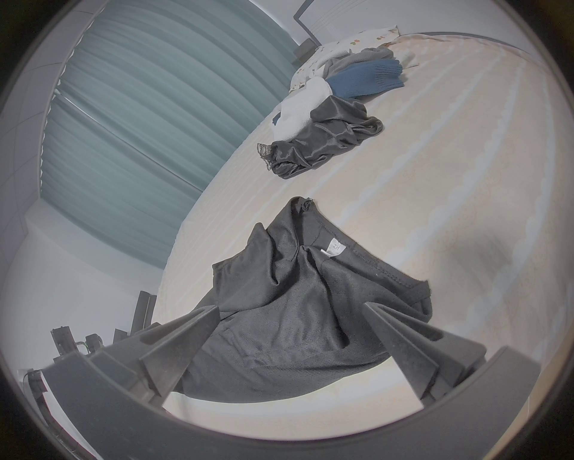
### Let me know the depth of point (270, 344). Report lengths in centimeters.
14.3 centimeters

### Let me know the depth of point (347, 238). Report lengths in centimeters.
15.7 centimeters

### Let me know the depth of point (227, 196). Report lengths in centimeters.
56.5 centimeters

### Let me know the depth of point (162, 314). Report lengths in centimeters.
55.4 centimeters

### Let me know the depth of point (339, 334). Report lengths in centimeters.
10.7 centimeters

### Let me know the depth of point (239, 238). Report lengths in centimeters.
32.9 centimeters

